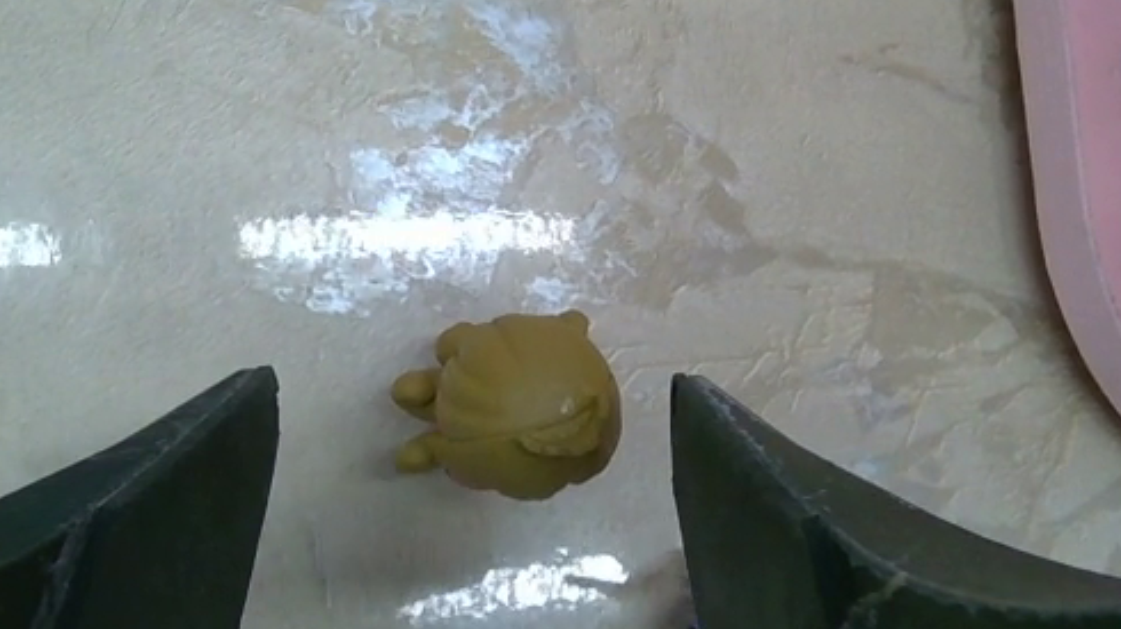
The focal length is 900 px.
Operator: width check, the yellow duck at (522, 408) vs 6 centimetres: is it wider
(Y/N)
Robot: N
